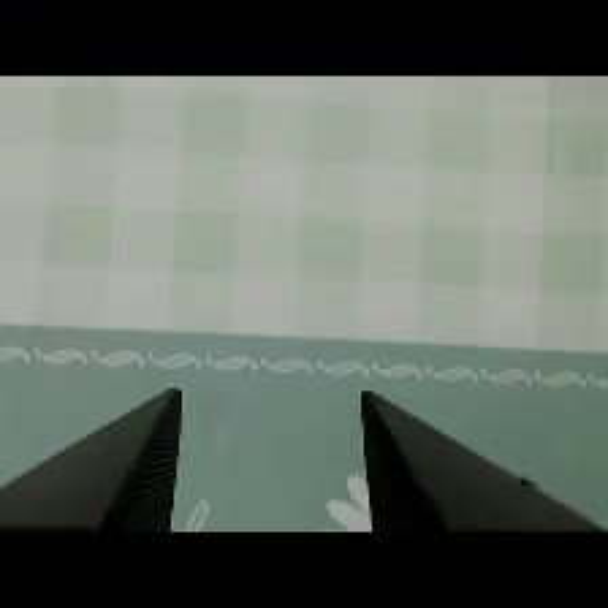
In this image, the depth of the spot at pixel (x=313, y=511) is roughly 400 mm.
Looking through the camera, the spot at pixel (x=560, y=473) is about 409 mm away.
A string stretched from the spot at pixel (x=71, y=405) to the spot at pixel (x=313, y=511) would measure 161 mm.
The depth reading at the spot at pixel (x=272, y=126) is 409 mm.
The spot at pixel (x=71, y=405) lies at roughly 395 mm from the camera.
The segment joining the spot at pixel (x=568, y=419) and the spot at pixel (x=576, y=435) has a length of 11 mm.
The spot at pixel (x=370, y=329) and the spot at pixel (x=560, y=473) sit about 150 mm from each other.
